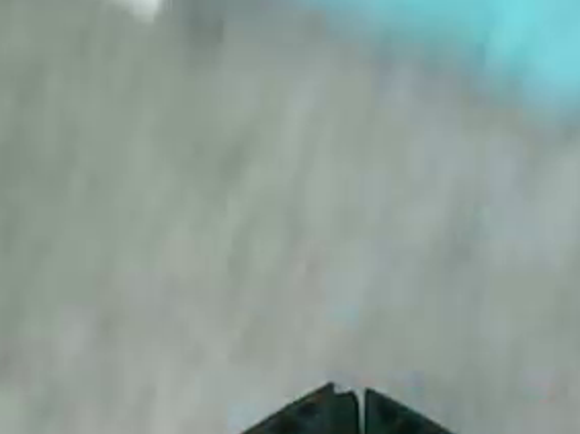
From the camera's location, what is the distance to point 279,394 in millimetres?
208

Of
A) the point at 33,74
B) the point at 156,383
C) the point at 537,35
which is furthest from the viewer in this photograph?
the point at 156,383

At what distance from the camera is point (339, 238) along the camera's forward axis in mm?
183

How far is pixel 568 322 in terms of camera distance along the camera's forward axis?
0.181 metres

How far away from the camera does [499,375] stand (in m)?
0.192

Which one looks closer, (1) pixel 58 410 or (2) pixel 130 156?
(2) pixel 130 156

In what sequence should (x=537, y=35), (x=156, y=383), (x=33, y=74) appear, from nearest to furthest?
(x=537, y=35) < (x=33, y=74) < (x=156, y=383)

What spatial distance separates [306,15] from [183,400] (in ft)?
0.314

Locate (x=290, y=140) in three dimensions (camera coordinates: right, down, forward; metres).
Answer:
(0.000, -0.014, 0.175)

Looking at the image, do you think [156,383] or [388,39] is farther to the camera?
[156,383]

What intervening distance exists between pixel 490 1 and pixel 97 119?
0.076m

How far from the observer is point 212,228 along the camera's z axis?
18.9 centimetres

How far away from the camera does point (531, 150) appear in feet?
0.542

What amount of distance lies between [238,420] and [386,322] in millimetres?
47

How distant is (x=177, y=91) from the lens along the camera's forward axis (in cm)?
17.5

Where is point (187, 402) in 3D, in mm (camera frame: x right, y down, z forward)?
(-23, 42, 214)

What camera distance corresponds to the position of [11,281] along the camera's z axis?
0.677 feet

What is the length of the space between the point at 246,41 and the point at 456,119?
0.128 feet

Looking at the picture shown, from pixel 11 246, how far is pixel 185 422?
0.055m

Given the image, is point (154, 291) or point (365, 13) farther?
point (154, 291)

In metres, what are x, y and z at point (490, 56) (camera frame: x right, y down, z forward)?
(0.034, -0.028, 0.159)

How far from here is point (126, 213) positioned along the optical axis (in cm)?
19.1

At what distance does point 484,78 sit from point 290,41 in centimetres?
3.4
